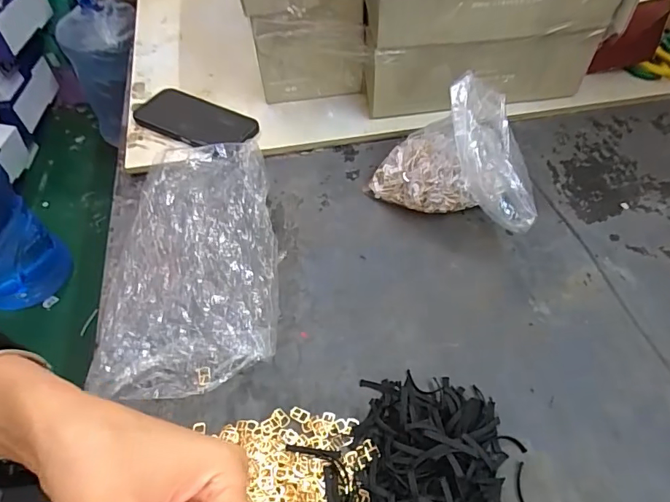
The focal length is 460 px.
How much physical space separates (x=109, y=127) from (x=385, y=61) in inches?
58.15

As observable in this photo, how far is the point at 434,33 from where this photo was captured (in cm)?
57.1

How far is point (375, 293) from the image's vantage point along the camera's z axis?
49.7 cm

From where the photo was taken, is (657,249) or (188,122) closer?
(657,249)

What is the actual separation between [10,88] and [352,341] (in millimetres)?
1599

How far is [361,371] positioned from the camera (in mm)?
439

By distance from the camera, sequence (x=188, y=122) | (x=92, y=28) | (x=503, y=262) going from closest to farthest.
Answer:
(x=503, y=262) → (x=188, y=122) → (x=92, y=28)

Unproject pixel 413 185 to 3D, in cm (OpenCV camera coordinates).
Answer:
(9.1, -7.3, 53.1)

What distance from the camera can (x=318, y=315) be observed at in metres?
0.483

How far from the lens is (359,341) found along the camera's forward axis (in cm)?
46.0

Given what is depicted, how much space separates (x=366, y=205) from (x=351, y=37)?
219 millimetres

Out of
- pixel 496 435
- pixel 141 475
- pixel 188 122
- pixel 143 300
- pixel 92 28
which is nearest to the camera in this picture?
pixel 141 475

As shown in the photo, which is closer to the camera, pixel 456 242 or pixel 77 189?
pixel 456 242

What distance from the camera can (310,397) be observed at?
42.6 cm

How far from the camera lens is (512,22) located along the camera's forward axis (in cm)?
57.0

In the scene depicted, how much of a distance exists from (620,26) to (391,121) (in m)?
0.301

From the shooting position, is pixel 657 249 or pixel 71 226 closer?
pixel 657 249

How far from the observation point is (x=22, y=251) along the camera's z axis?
1.317 metres

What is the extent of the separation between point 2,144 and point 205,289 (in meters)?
1.430

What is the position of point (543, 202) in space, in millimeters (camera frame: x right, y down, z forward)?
(261, -58, 571)

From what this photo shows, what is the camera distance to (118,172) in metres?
0.633

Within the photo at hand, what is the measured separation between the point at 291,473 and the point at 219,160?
1.222ft

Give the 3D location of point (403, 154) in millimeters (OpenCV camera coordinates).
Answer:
(81, -111, 550)
